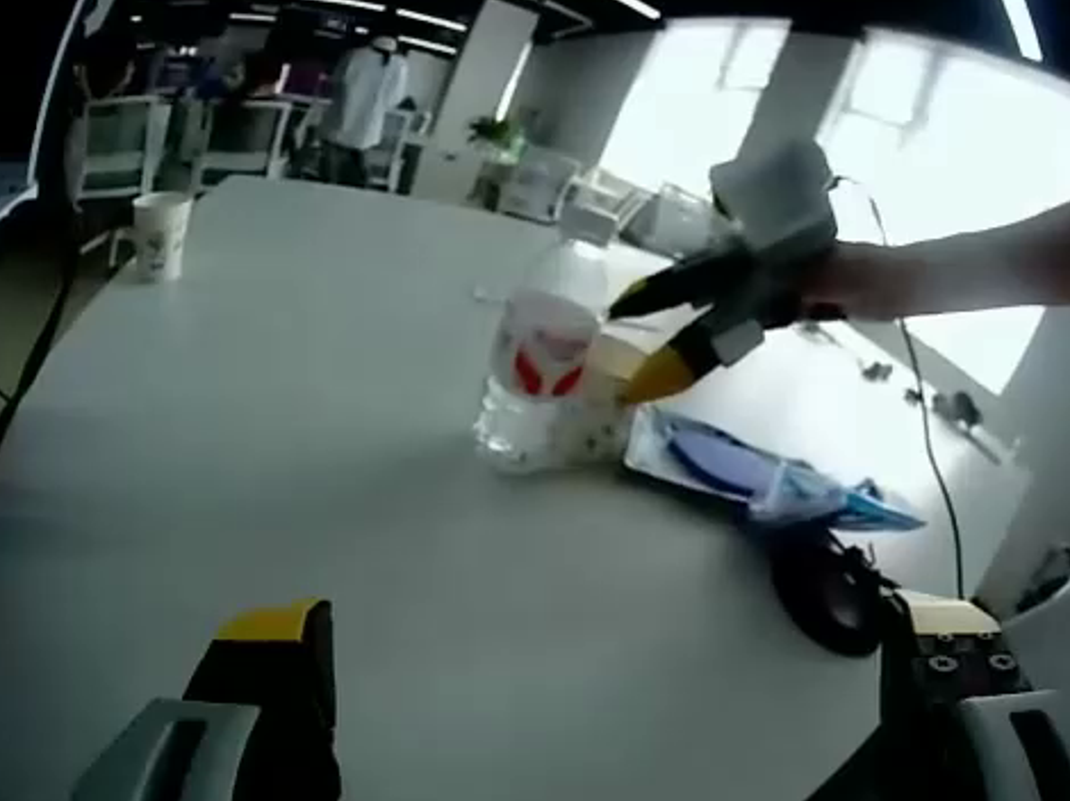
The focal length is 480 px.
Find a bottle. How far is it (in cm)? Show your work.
Position in the image: (549, 328)
Edges: (502, 322), (586, 351)
Span in the image = sqrt((586 - 502)**2 + (351 - 322)**2) = 89 px
True span ~ 5.3 cm
Depth = focal length * true span / span in the image = 480 * 5.3 / 89 = 28.6 cm
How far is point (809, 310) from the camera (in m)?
0.297
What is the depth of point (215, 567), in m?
0.168
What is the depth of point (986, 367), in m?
1.813
